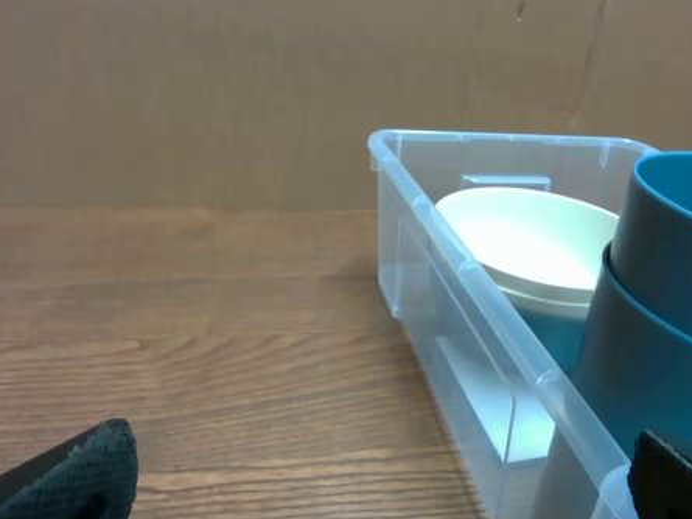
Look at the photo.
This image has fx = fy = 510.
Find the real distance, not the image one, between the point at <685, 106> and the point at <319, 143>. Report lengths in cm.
47 centimeters.
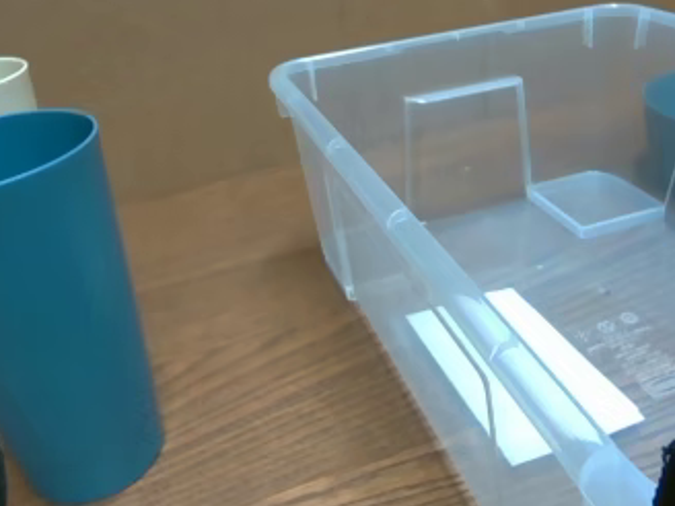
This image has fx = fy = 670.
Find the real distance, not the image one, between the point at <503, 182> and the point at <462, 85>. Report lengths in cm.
9 centimeters.
